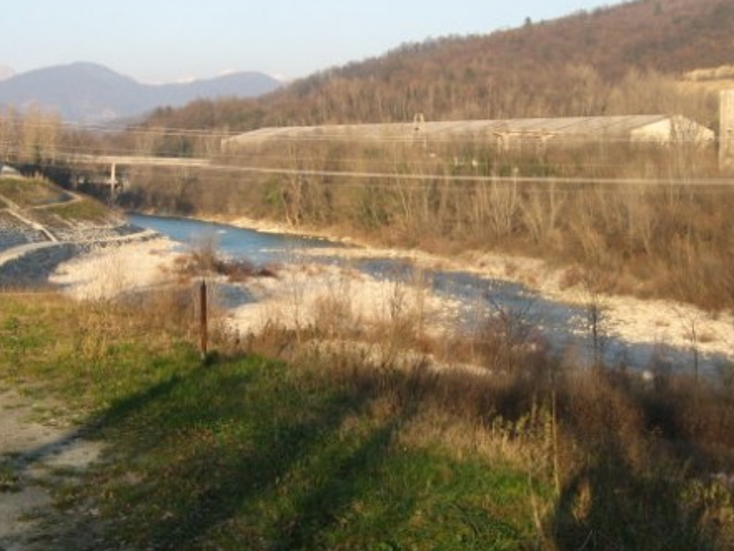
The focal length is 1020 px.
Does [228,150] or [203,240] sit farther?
[228,150]

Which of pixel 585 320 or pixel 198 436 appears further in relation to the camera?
pixel 585 320

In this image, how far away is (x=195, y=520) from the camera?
278 inches

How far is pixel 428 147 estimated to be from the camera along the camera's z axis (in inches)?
2366

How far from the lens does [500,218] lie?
50.9 m

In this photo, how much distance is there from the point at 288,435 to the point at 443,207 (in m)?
47.0

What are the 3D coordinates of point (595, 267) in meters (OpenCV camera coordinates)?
(9.04, -0.34, 40.68)

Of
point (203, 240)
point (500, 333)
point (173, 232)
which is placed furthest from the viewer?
point (173, 232)

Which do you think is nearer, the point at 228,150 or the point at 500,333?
the point at 500,333

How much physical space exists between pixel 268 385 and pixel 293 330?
577 centimetres

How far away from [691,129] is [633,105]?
23.2 m

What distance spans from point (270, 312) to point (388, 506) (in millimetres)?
14928

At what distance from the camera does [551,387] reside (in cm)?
1534

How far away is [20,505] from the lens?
24.0ft

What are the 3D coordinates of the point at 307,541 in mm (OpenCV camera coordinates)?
(-387, 1711, 6639)

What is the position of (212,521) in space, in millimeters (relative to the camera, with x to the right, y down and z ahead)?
(-1056, 1676, 7009)

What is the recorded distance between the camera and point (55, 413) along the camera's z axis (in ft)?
33.6

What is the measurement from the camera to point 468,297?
35032 millimetres

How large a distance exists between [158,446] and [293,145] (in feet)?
193

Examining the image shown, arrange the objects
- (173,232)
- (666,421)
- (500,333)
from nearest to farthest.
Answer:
(666,421), (500,333), (173,232)

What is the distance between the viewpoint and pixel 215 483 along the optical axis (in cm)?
788

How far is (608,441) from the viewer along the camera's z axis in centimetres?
1088

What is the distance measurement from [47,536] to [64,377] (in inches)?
221
